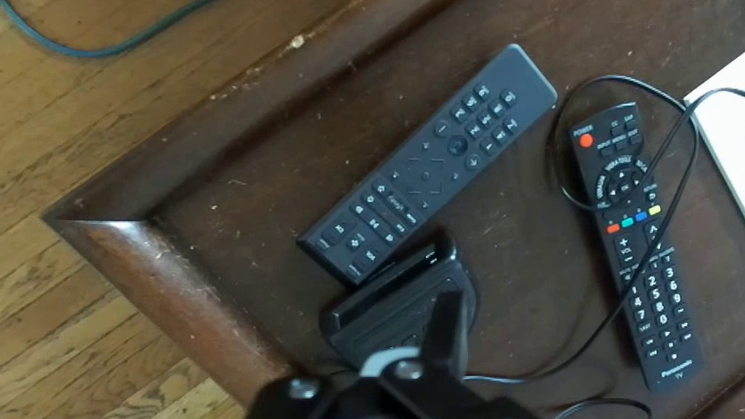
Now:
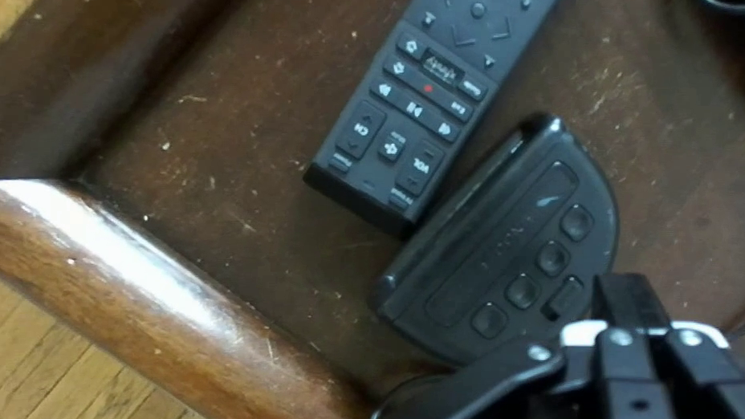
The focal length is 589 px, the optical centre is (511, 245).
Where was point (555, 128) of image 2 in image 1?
[453, 257]
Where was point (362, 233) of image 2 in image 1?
[324, 280]
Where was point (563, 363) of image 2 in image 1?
on the gripper
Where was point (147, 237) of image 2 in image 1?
[191, 260]
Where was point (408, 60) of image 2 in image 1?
[377, 195]
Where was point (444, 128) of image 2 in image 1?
[389, 237]
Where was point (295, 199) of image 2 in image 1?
[287, 253]
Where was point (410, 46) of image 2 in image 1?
[380, 188]
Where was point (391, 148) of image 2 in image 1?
[355, 243]
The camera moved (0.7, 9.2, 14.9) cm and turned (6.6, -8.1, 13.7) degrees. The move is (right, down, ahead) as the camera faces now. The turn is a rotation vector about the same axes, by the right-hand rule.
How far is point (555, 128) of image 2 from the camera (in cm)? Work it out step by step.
Same point in image 1: (453, 257)
Lens distortion: small
With the camera's turn undone = (453, 257) rotated by (-6.6, 8.1, -13.7) degrees = (548, 328)
Shift in y = 328 - 128 = 200 px
Pixels from centre = 328 - 245 = 83 px
Depth = (focal length · move down - pixels from centre · move ahead) / shift = (589 · 9.2 - 83 · 14.9) / 200 = (5418.8 - 1236.7) / 200 = 4182.1 / 200 = 20.9 cm
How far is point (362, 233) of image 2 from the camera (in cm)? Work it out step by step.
Same point in image 1: (324, 280)
Lens distortion: small
With the camera's turn undone = (324, 280) rotated by (-6.6, 8.1, -13.7) degrees = (430, 379)
Shift in y = 379 - 233 = 146 px
Pixels from centre = 379 - 245 = 134 px
Depth = (focal length · move down - pixels from centre · move ahead) / shift = (589 · 9.2 - 134 · 14.9) / 146 = (5418.8 - 1996.6) / 146 = 3422.2 / 146 = 23.4 cm
